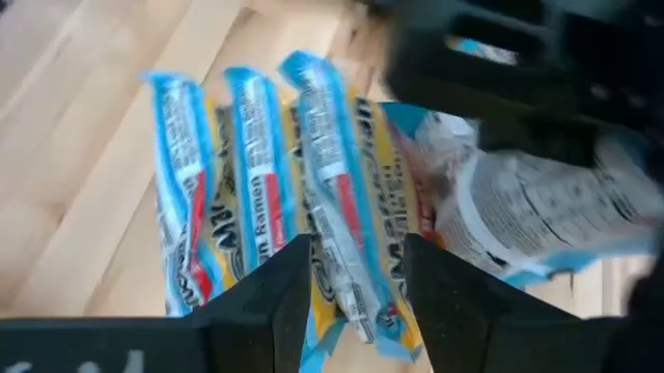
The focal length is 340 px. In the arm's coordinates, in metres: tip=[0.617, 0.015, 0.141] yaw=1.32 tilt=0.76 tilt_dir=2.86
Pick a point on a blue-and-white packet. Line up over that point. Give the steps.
Blue-and-white packet: pixel (488, 192)
Spot straight below the gripper: (338, 290)
Offset right in the picture ~ 0.056 m
Offset up in the picture ~ 0.029 m
Picture right, in the arm's axes = (cos(yaw), sin(yaw)) = (cos(1.32), sin(1.32)) = (0.248, 0.969)
Picture up, in the arm's axes = (-sin(yaw), cos(yaw)) = (-0.969, 0.248)
Move = offset right * picture right + offset up * picture up = 0.056 * (0.248, 0.969) + 0.029 * (-0.969, 0.248) = (-0.014, 0.061) m
Goal = tip + move = (0.617, 0.015) + (-0.014, 0.061) = (0.603, 0.076) m
Distance to move = sqrt((-0.014)**2 + 0.061**2) = 0.063 m
Lined up before the move (within 0.02 m)? 0.063 >= 0.02, so no
